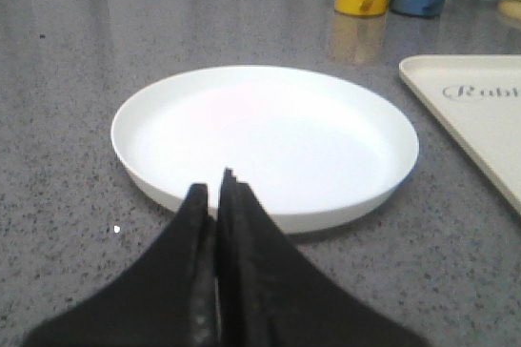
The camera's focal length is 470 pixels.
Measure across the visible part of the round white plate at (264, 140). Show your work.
Real size: about 17.3 cm
Opposite edges: (114, 115), (409, 174)
Size in pixels = sqrt((409 - 114)^2 + (174 - 115)^2) = 301 px
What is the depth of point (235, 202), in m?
0.106
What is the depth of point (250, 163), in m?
0.283
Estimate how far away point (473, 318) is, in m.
0.186
